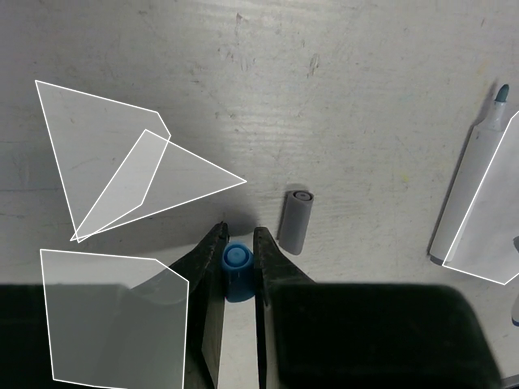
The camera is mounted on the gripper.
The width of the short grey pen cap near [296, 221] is 1.4 centimetres.
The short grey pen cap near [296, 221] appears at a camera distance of 15.0 centimetres.
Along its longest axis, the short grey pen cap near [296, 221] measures 3.1 centimetres.
